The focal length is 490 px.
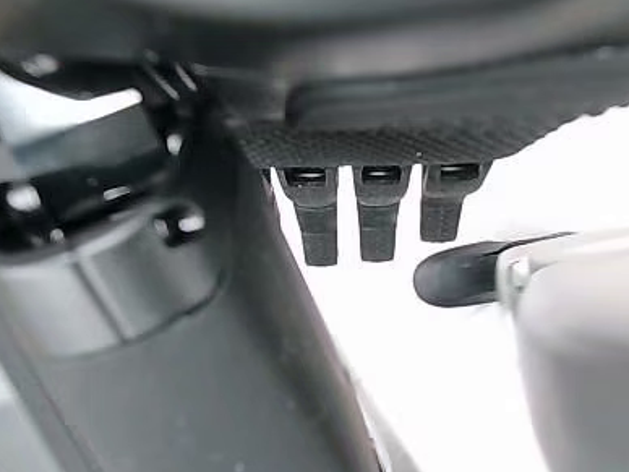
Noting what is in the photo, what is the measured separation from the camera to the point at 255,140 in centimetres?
7.3

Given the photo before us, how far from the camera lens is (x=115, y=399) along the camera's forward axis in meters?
0.058

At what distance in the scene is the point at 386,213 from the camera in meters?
0.143

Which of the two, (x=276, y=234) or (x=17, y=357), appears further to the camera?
(x=17, y=357)

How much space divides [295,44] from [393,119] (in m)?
0.017

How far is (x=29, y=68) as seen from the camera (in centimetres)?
5.3

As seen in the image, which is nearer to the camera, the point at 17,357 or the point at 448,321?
the point at 17,357

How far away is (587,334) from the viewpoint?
0.127 metres

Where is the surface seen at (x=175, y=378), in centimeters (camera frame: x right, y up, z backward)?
(-1.7, -1.8, -5.9)

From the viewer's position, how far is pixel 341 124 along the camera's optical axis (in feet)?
0.210

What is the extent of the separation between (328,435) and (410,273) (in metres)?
0.517

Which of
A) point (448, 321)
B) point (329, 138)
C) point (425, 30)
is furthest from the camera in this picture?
point (448, 321)

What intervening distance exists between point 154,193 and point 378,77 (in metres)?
0.027

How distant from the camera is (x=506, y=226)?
1.847ft

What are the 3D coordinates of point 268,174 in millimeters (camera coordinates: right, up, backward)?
(-8, 10, -87)

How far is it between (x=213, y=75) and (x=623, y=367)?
11.3 cm

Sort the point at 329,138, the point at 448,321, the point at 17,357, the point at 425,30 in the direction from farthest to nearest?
the point at 448,321 → the point at 17,357 → the point at 329,138 → the point at 425,30

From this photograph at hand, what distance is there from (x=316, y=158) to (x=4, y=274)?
0.049 meters

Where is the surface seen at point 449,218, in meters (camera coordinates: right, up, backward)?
(0.039, 0.005, -0.142)

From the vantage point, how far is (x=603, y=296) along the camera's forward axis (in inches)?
5.39

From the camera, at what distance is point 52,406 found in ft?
0.759

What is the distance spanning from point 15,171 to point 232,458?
44 mm

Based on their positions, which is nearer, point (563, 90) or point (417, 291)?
point (563, 90)
